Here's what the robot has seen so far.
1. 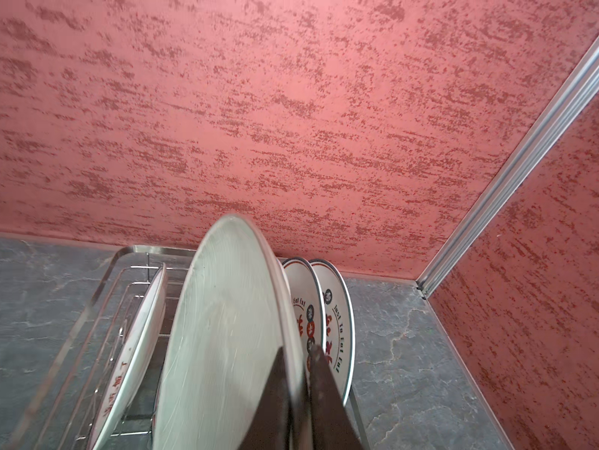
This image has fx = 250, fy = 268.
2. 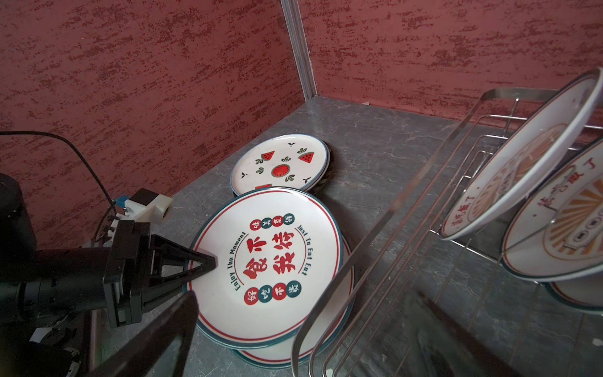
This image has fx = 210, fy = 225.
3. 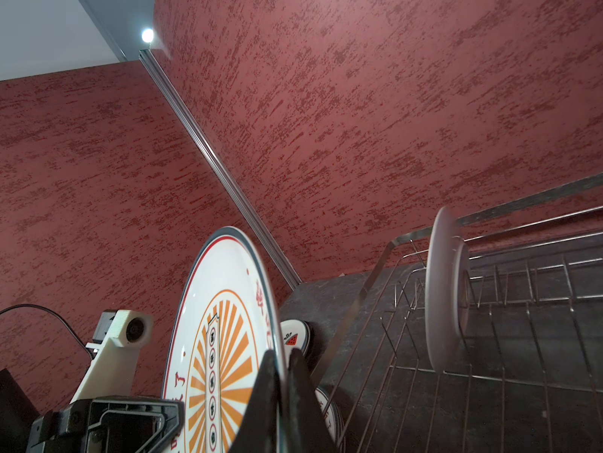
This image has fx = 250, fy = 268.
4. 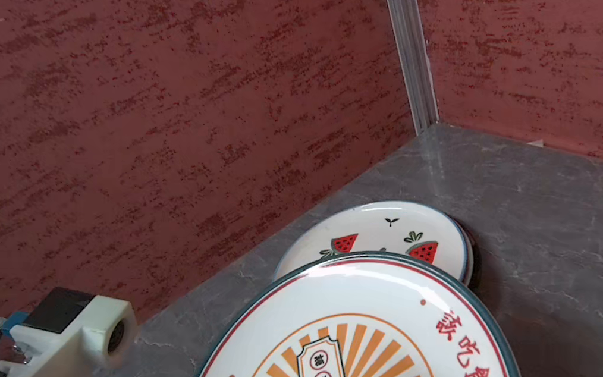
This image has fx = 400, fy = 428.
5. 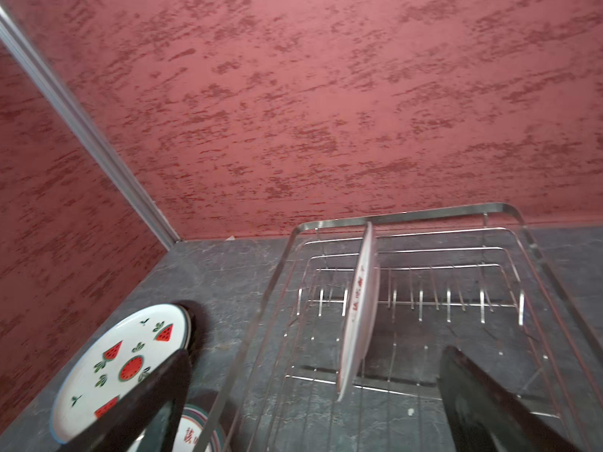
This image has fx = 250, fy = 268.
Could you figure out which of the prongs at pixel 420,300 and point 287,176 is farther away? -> Point 287,176, it's more distant.
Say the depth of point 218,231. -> Around 73 cm.
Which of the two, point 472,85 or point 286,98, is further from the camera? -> I'd go with point 286,98.
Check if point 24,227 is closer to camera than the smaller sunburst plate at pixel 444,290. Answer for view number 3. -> No.
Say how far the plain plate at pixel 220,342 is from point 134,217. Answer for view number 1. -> I'd say 42 cm.
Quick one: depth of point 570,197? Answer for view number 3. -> That's 42 cm.
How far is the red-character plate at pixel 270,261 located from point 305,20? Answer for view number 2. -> Around 64 cm, point to point.
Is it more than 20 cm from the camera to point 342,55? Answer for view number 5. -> Yes.
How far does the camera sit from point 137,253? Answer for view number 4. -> I'd say 59 cm.
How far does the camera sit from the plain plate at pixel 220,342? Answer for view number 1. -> Roughly 16 cm from the viewpoint.
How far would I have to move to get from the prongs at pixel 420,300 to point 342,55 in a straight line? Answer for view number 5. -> Looks like 35 cm.
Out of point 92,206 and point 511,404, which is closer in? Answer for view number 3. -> Point 511,404 is closer to the camera.
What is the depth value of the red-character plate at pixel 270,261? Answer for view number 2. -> I'd estimate 28 cm.
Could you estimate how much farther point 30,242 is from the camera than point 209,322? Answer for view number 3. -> About 37 cm further away.
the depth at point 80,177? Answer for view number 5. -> Point 80,177 sits about 62 cm away.
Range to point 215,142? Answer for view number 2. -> 63 cm, roughly.
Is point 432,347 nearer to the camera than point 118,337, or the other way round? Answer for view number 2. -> Point 432,347 is closer.
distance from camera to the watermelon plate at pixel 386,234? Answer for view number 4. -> Roughly 45 cm from the viewpoint.
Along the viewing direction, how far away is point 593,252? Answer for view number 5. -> Point 593,252 sits about 33 cm away.
